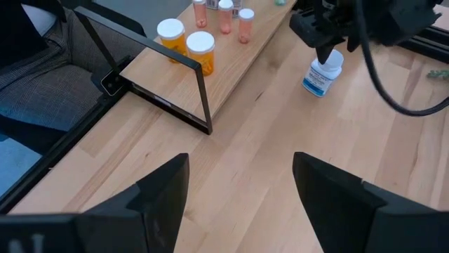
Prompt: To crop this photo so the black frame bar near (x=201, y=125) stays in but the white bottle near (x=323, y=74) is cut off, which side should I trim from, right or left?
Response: right

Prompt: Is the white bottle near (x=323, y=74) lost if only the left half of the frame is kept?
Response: yes

